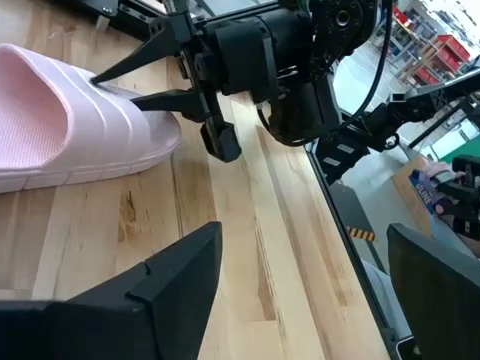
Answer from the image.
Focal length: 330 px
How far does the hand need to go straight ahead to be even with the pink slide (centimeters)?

About 13.6 cm

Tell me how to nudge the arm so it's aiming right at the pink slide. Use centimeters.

Left by 17.5 cm and up by 1.1 cm

